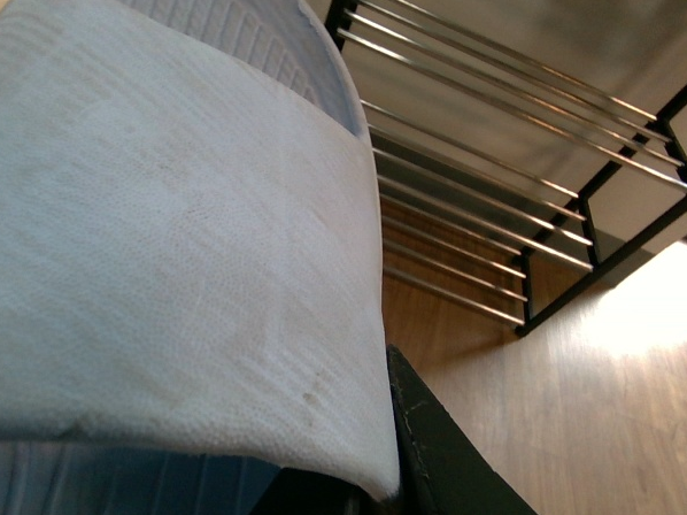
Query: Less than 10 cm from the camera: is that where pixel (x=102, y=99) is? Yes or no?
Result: yes
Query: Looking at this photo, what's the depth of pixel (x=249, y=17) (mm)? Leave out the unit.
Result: 99
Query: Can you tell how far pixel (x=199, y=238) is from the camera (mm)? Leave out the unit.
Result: 61
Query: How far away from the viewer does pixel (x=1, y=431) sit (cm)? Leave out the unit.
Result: 5
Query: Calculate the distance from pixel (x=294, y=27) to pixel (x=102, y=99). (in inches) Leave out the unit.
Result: 2
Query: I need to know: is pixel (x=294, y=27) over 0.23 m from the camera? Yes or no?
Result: no
